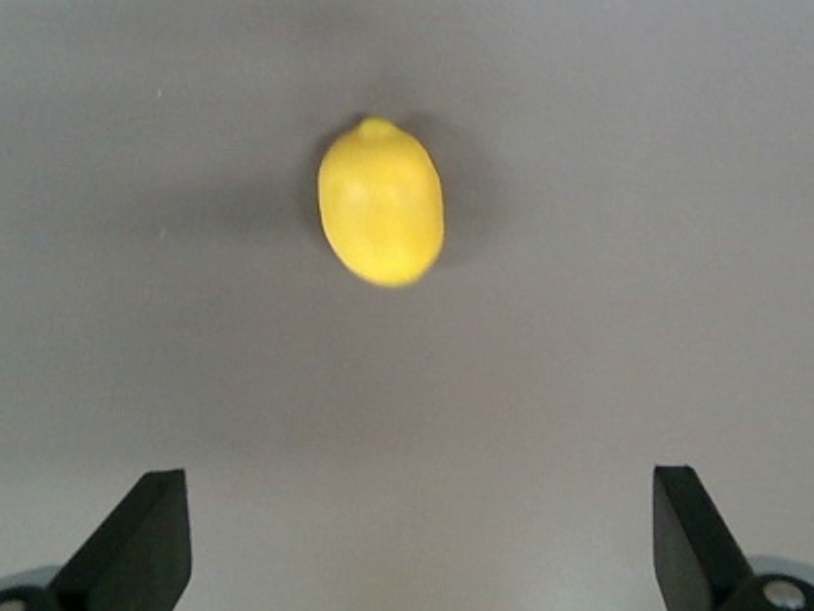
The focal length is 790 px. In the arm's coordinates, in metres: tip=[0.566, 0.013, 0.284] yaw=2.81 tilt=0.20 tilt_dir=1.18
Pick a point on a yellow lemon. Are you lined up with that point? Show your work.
Yellow lemon: at (379, 182)
Where the gripper would land: (453, 142)
Error right in the picture ≈ -0.036 m
Error up in the picture ≈ -0.006 m
Picture right, in the arm's axes = (cos(yaw), sin(yaw)) = (cos(2.81), sin(2.81)) = (-0.946, 0.326)
Picture up, in the arm's axes = (-sin(yaw), cos(yaw)) = (-0.326, -0.946)
Move = error right · picture right + error up · picture up = -0.036 · (-0.946, 0.326) + (-0.006) · (-0.326, -0.946) = (0.036, -0.006) m
New position = tip + move = (0.566, 0.013) + (0.036, -0.006) = (0.602, 0.007) m
Distance to move = √(0.036² + (-0.006)²) = 0.036 m
Lined up (within 0.02 m)? 0.036 ≥ 0.02, so no
